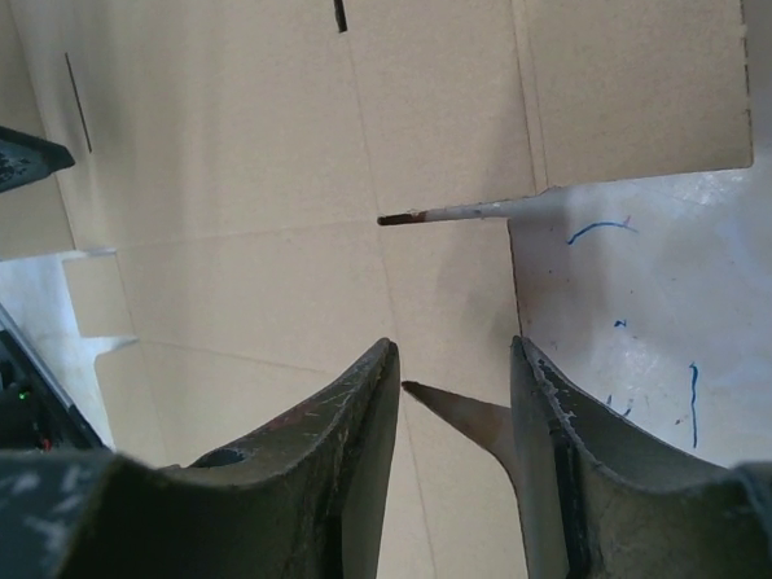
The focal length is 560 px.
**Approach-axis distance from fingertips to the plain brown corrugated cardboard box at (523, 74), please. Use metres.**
0.053

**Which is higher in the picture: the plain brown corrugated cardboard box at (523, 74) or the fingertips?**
the plain brown corrugated cardboard box at (523, 74)

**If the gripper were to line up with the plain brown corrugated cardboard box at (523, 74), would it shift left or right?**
right

